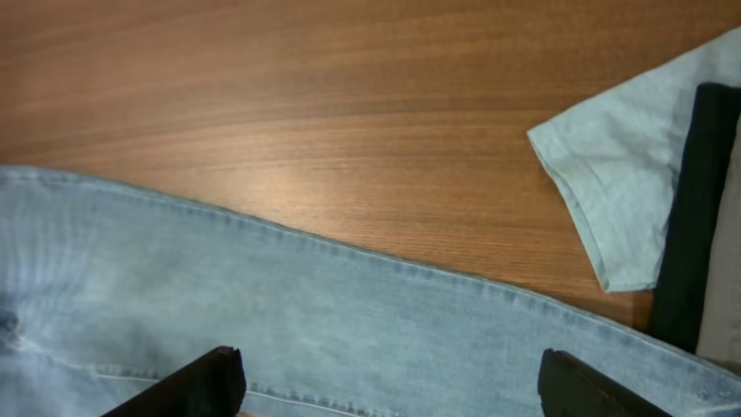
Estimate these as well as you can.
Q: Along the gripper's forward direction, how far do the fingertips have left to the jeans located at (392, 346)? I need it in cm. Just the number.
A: 20.6
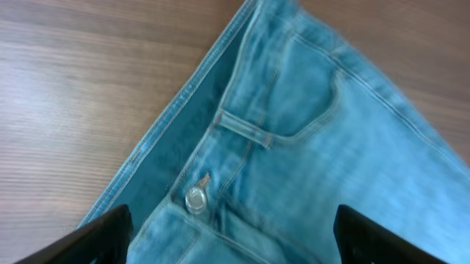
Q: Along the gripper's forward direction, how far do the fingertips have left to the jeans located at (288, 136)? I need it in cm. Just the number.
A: 12.7
